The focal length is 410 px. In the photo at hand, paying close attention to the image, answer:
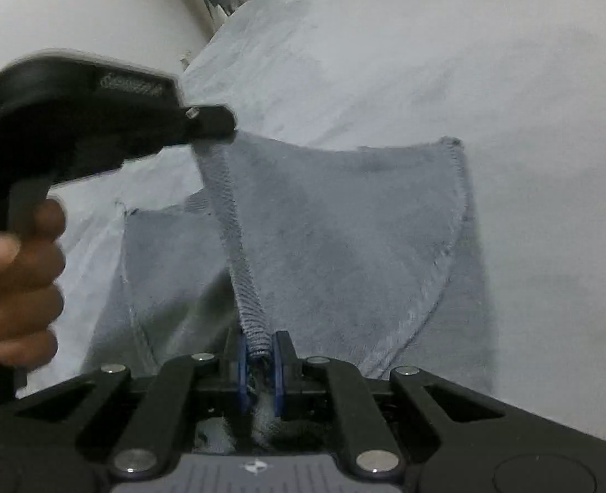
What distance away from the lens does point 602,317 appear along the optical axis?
16.8 centimetres

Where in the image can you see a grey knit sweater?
[335,235]

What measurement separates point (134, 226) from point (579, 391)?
0.360 meters

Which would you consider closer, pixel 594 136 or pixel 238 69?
pixel 594 136

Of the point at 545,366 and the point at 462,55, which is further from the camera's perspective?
the point at 462,55

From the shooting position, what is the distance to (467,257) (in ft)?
0.772

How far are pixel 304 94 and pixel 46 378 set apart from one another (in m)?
0.426

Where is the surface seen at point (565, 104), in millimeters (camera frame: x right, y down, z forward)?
(233, -120, 299)

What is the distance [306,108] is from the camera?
1.547ft

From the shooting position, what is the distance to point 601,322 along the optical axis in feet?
0.549

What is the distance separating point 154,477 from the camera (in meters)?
0.053

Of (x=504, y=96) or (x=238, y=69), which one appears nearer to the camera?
(x=504, y=96)

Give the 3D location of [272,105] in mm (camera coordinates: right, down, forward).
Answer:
(-36, -180, 518)

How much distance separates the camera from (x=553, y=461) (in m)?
0.053

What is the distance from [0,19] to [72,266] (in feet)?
3.773

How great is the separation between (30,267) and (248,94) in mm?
498

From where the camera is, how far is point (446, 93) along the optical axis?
38.2cm

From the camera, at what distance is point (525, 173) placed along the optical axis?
0.869 ft
